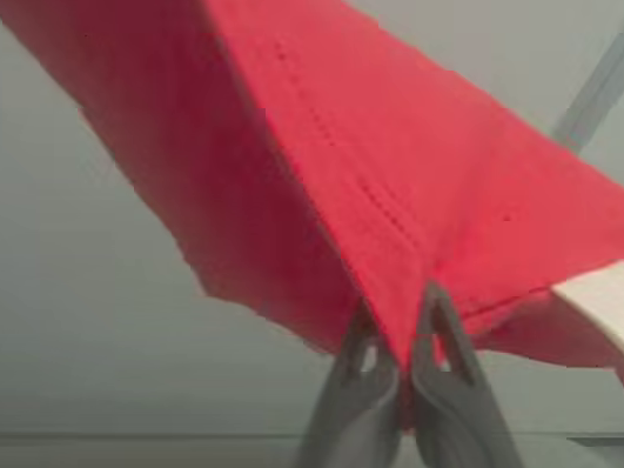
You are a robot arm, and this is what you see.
Input: Let me know the depth of point (292, 396). Measure in centimeters. Just the number.
Output: 79.8
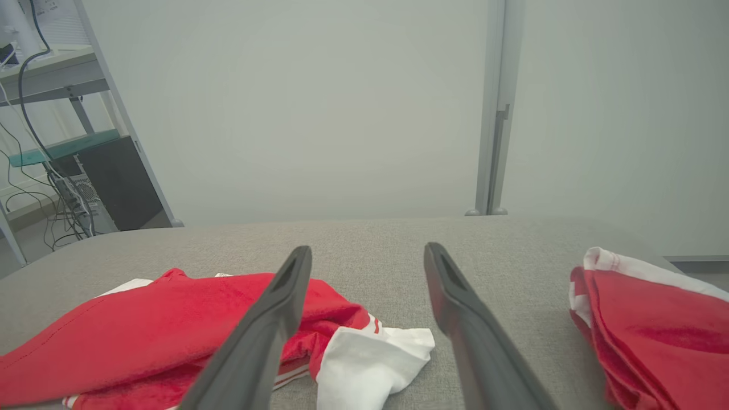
Input: Let me know the depth of the garment located at (142, 329). Measure in centimeters. Just the number.
Output: 26.4
